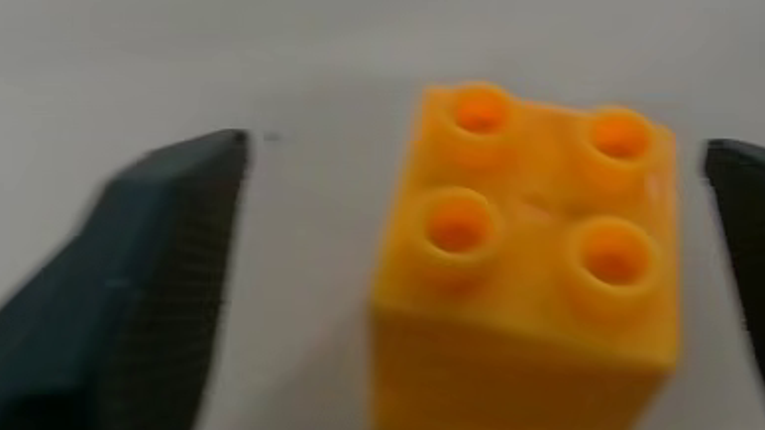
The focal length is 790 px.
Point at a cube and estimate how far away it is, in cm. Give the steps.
Location: (528, 278)
Edge pixels: (379, 259), (676, 308)
Span in the image = sqrt((676 - 379)^2 + (308 - 259)^2) = 301 px
Physical span: about 3.3 cm
Depth = focal length * physical span / span in the image = 790 * 3.3 / 301 = 8.7 cm
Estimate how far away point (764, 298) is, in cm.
9.3
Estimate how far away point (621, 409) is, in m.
0.087
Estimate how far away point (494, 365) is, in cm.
8.8
